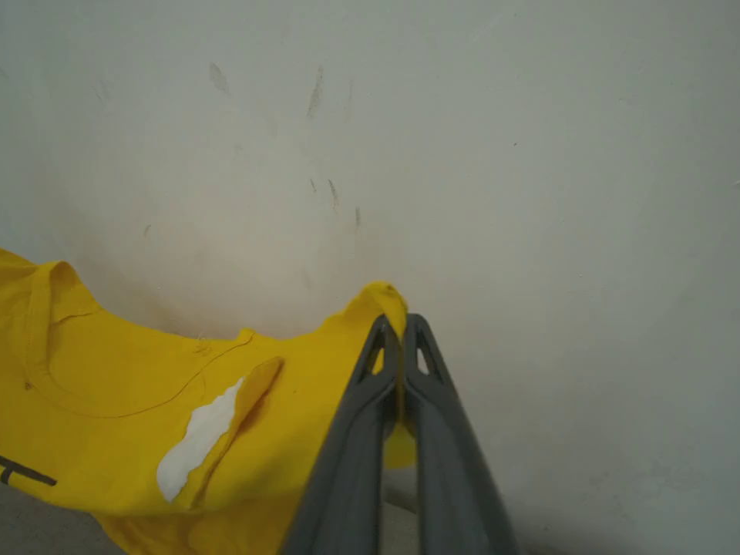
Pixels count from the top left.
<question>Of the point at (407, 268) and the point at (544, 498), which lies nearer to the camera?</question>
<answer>The point at (407, 268).</answer>
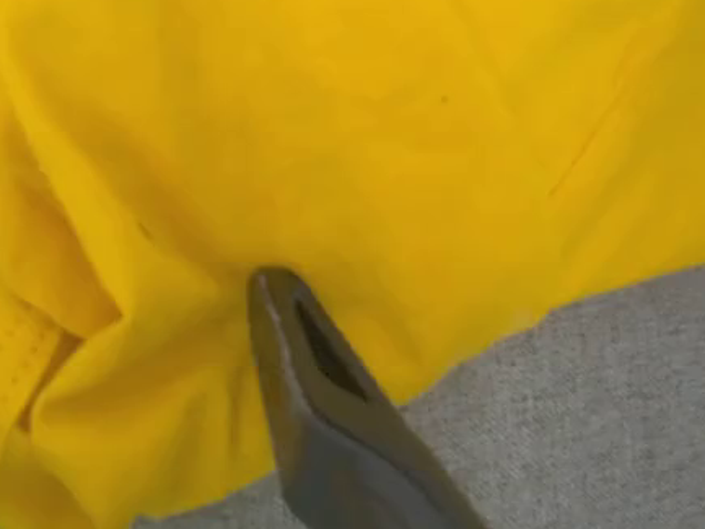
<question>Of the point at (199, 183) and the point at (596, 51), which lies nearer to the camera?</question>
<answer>The point at (199, 183).</answer>
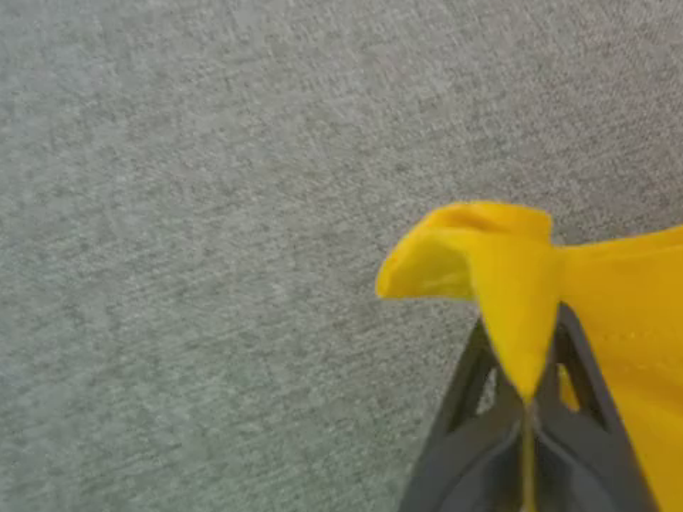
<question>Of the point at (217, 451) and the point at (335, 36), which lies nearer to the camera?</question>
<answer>The point at (217, 451).</answer>
